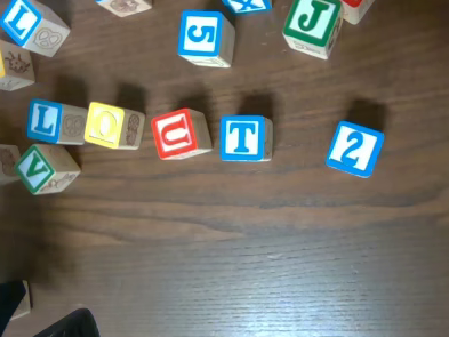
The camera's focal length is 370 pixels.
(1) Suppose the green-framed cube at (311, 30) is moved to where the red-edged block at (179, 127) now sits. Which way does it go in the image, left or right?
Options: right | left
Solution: left
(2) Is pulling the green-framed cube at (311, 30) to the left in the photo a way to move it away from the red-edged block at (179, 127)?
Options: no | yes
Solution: no
